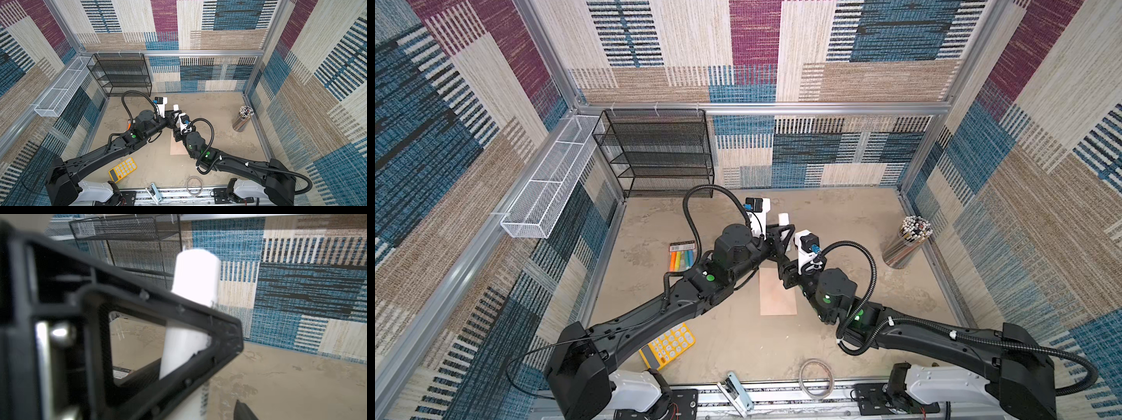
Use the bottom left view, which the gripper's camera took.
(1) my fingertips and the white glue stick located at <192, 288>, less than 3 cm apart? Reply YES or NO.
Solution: NO
